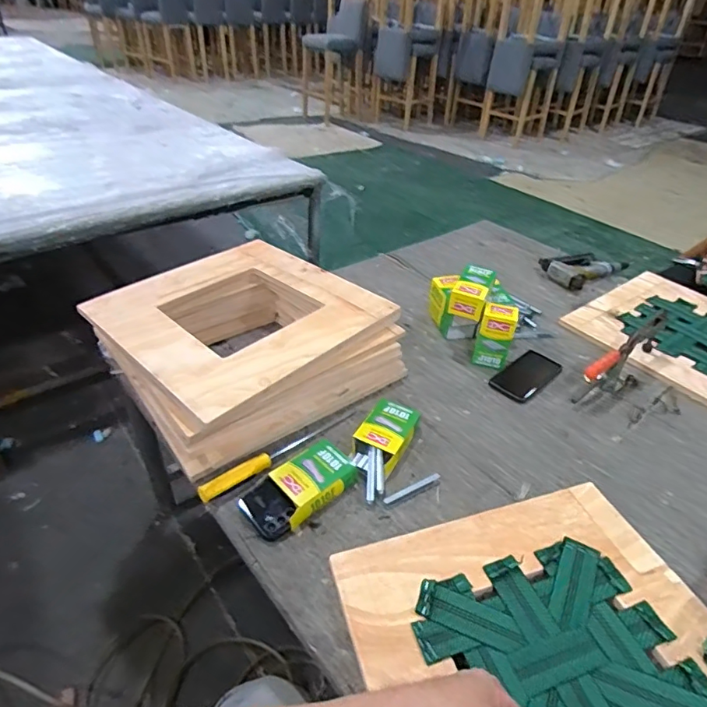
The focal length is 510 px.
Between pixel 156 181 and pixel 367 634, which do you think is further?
pixel 156 181

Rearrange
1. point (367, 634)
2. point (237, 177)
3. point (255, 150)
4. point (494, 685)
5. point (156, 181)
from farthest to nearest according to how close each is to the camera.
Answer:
point (255, 150) > point (237, 177) > point (156, 181) > point (367, 634) > point (494, 685)

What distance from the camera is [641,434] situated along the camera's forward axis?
0.881m

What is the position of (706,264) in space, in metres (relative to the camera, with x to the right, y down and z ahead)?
(0.912, -0.230, 1.320)

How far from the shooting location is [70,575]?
1.172m

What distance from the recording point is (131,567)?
119.0 centimetres

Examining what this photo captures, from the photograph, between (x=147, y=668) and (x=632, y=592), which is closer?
(x=632, y=592)

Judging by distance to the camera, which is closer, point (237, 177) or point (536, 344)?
point (536, 344)

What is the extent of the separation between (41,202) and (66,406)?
0.653 meters

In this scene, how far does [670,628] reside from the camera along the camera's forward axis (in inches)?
23.70

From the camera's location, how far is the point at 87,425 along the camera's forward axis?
1.573 m

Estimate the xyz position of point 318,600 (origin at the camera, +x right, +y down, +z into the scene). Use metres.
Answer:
(-0.044, 0.306, 0.634)

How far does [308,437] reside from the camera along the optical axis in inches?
33.04

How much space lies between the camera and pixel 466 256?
1.415m

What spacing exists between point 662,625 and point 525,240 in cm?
111.6

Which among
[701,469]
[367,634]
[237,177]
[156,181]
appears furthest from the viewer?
[237,177]

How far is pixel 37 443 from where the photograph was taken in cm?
149.1

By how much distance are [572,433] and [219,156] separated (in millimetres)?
1406

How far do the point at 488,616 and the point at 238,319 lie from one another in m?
0.711

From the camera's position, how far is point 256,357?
82.2 centimetres

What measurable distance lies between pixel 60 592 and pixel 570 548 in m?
1.088

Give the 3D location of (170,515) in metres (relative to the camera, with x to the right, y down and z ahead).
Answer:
(-0.471, 0.417, 1.313)

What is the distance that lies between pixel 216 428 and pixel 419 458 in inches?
12.57
